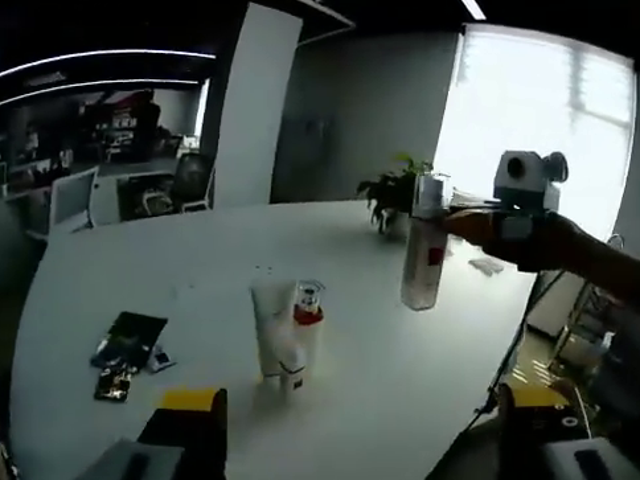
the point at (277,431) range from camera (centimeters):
30.8
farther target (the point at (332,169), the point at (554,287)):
point at (332,169)
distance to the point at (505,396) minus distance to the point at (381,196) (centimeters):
-101.7
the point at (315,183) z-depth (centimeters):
361.3
